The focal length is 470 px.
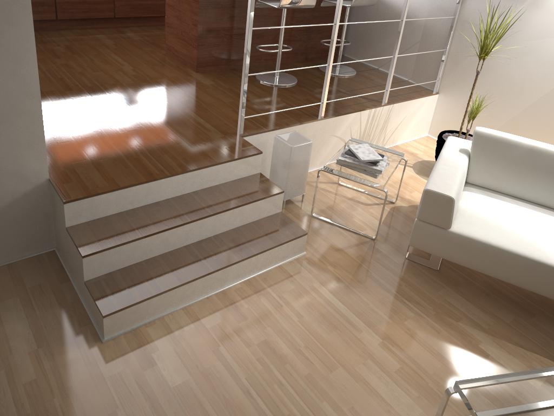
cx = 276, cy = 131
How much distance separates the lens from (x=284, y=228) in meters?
2.81

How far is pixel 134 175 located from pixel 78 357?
3.01 ft

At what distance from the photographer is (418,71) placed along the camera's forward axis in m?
4.69

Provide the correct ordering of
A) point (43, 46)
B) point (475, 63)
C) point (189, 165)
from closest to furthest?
1. point (189, 165)
2. point (475, 63)
3. point (43, 46)

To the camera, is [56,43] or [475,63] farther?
[56,43]

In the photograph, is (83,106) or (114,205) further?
(83,106)

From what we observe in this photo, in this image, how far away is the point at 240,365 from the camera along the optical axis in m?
2.10

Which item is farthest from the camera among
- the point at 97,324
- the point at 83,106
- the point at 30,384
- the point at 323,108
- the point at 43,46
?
the point at 43,46

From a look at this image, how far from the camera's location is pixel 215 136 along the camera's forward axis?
10.3 feet

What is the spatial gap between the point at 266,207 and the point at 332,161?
57 cm

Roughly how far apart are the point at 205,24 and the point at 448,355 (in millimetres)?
3111

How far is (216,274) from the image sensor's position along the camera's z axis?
7.99 ft

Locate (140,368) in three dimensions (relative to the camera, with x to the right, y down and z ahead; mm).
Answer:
(-584, 1012, 2034)

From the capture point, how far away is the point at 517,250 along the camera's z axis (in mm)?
2467

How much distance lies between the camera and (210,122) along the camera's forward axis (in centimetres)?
333

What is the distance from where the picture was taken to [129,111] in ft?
11.0

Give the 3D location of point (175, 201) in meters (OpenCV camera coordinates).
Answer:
(-0.58, 0.39, 2.67)

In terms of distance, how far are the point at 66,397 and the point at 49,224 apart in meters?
0.97

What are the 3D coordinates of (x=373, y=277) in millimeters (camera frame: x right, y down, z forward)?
(553, 834, 2728)

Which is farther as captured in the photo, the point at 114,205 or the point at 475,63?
the point at 475,63

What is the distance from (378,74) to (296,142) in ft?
6.85

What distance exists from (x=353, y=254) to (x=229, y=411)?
1.25m

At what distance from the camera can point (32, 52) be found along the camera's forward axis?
7.15 feet
